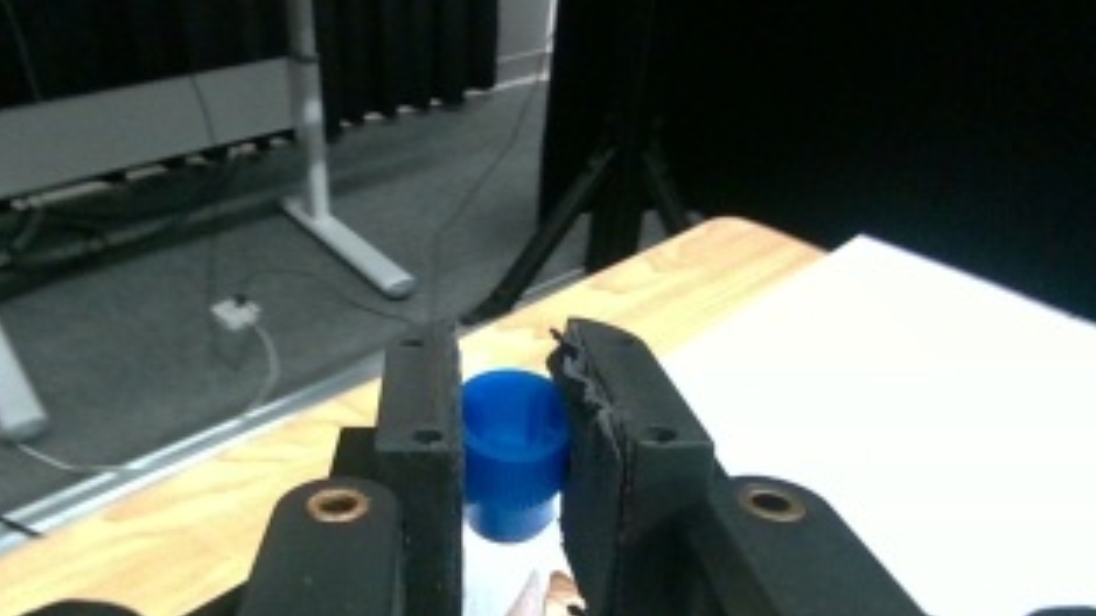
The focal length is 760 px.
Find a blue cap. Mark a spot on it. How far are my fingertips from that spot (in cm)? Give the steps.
Where the fingertips would meet: pixel (502, 411), depth: about 11.4 cm
Blue cap: pixel (516, 435), depth: about 9.4 cm
Ahead = object depth - fingertip depth = 9.4 - 11.4 = -2.0 cm
Right of the fingertips: about 0.0 cm
Down from the fingertips: about 0.2 cm
Straight-line distance = sqrt(ahead^2 + right^2 + down^2) = sqrt((-2.0)^2 + 0.0^2 + 0.2^2) = 2.0 cm
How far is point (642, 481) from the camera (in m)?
0.075
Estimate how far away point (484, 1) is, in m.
2.311
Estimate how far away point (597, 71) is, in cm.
132.8
